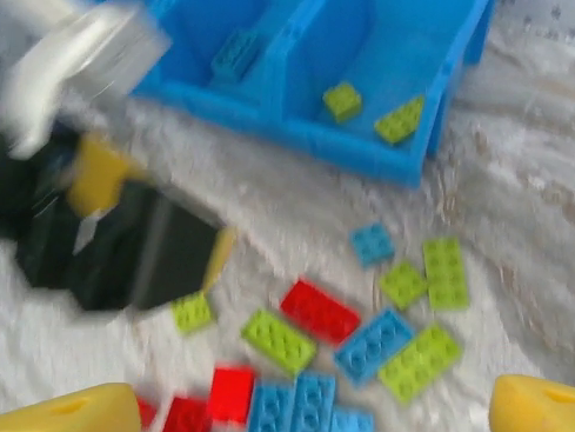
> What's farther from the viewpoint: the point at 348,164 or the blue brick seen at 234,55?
the blue brick seen at 234,55
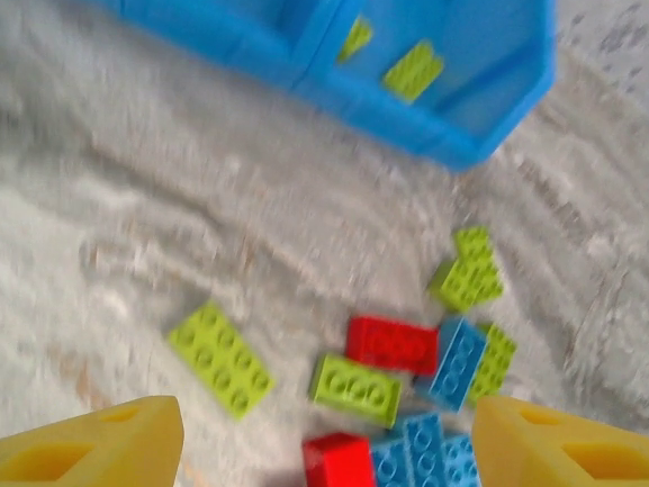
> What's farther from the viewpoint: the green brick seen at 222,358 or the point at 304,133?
the point at 304,133
